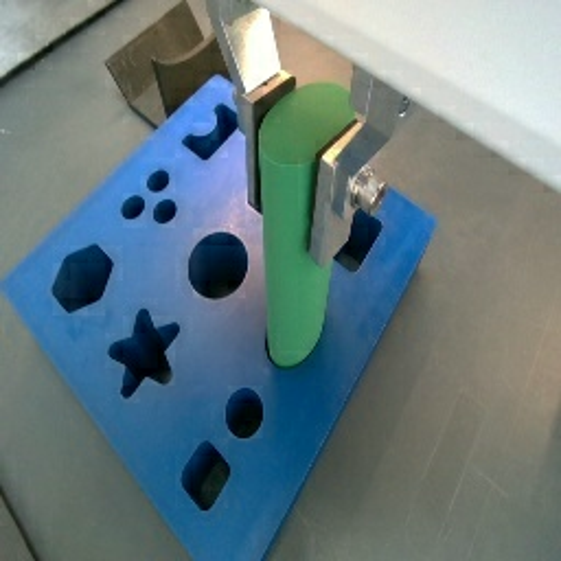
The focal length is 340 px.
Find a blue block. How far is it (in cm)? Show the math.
Pixel: (158, 362)
Edge pixels: (63, 224), (342, 405)
Size in pixels = √((342 − 63)² + (405 − 224)²) = 333 px
Physical size ≈ 23.0 cm
Distance = focal length × physical size ÷ size in pixels = 340 × 23.0 ÷ 333 = 23.5 cm
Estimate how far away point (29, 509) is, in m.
0.23
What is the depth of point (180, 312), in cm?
23.2
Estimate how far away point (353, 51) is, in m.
0.08
